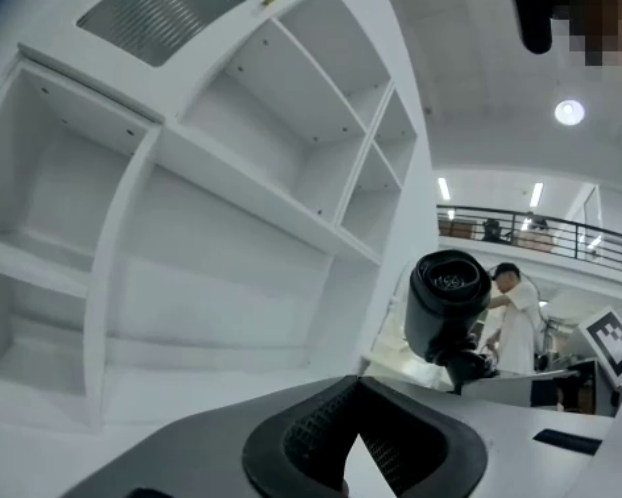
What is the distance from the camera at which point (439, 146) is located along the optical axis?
4.08 metres

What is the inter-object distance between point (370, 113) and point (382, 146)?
1.136 feet

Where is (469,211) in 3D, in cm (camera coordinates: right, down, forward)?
(363.7, -101.9, 378.2)

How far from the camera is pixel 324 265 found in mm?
847

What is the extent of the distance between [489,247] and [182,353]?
4.38 m

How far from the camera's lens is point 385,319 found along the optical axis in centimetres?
131.6

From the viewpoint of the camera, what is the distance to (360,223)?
802 mm

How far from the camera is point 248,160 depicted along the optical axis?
1.899 ft

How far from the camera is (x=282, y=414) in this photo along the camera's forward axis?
2.43 inches

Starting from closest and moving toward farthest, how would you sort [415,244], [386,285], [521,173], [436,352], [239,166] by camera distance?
1. [436,352]
2. [239,166]
3. [386,285]
4. [415,244]
5. [521,173]

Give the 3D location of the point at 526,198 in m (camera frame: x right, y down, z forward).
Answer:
(5.506, -1.632, 3.417)

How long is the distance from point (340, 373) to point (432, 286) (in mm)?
663

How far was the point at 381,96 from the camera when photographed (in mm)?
573

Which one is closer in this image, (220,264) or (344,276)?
(220,264)

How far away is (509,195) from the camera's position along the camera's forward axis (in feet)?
11.94

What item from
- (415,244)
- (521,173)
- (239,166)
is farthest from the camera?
(521,173)

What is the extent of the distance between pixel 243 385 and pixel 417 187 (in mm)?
1637

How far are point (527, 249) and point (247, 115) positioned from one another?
4477 mm

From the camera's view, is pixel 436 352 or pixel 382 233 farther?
pixel 382 233

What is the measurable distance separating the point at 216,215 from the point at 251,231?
0.371 ft

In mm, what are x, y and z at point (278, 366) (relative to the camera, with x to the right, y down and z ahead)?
(-140, 449, 697)

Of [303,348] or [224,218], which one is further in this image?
[303,348]

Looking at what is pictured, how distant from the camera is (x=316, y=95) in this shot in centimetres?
47.7
